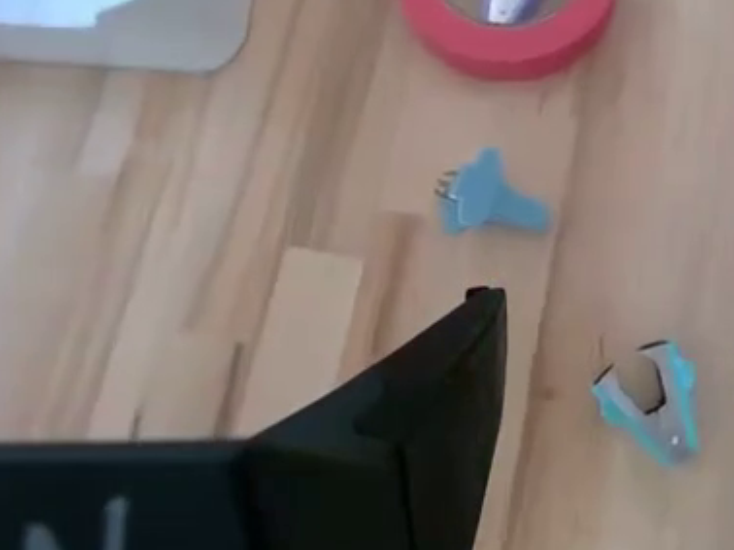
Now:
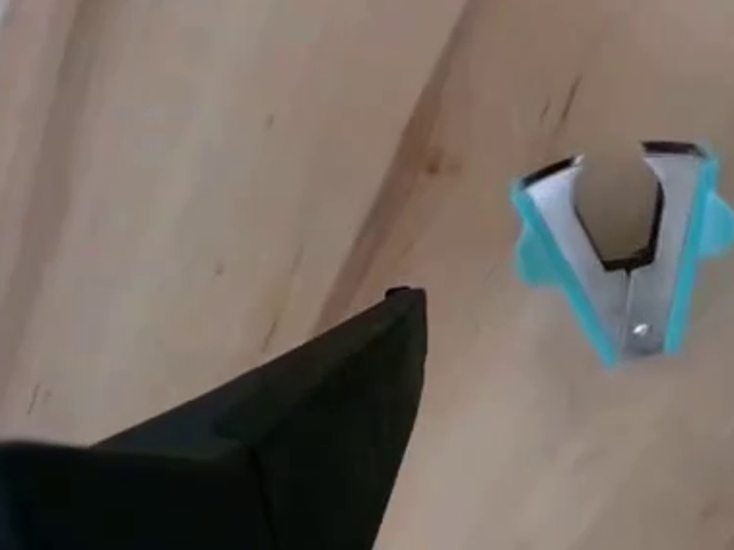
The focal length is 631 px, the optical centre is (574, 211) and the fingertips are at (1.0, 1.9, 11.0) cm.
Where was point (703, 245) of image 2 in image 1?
[685, 383]
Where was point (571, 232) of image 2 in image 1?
[623, 399]
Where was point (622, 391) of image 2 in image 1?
[683, 485]
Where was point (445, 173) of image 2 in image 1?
[555, 399]
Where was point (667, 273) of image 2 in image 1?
[674, 402]
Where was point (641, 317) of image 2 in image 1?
[673, 433]
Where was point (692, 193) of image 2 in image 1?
[669, 360]
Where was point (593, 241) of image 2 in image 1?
[635, 403]
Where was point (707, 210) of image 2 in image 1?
[680, 366]
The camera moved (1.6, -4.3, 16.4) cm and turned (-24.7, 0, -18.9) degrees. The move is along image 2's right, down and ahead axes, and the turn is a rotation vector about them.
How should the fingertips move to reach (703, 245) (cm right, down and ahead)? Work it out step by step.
In image 1: (685, 383)
Lens distortion: small
Without the rotation = (685, 383) rotated by (24.7, 0, 18.9) degrees = (666, 137)
Parallax in y = 137 - 245 = -108 px
Pixels from centre = 137 - 211 = -74 px
Depth = (focal length × move down - pixels from centre × move ahead) / parallax = (631 × (-4.3) - (-74) × 16.4) / (-108) = (-2713.3 - (-1213.6)) / (-108) = -1499.7 / (-108) = 13.9 cm
Right of the camera = (x - centre x) × depth / focal length = (703 - 574) × 13.9 / 631 = 2.8 cm
Down from the camera = (y - centre y) × depth / focal length = (245 - 211) × 13.9 / 631 = 0.7 cm
From the fingertips = (right, down, depth) - fingertips = (2.8, 0.7, 13.9) - (1.0, 1.9, 11.0) = (1.8, -1.2, 2.9) cm
If I closed now, would that point be between the fingertips? no
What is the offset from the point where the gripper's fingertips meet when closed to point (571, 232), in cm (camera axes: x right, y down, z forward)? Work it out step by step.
In image 1: (623, 399)
Lens distortion: small
Without the rotation = (623, 399) rotated by (24.7, 0, 18.9) degrees = (604, 131)
Parallax in y = 131 - 232 = -101 px
Pixels from centre = 131 - 211 = -80 px
Depth = (focal length × move down - pixels from centre × move ahead) / parallax = (631 × (-4.3) - (-80) × 16.4) / (-101) = (-2713.3 - (-1312)) / (-101) = -1401.3 / (-101) = 13.9 cm
Right of the camera = (x - centre x) × depth / focal length = (571 - 574) × 13.9 / 631 = -0.1 cm
Down from the camera = (y - centre y) × depth / focal length = (232 - 211) × 13.9 / 631 = 0.5 cm
From the fingertips = (right, down, depth) - fingertips = (-0.1, 0.5, 13.9) - (1.0, 1.9, 11.0) = (-1.1, -1.4, 2.9) cm
If I closed now, would that point be between the fingertips? no
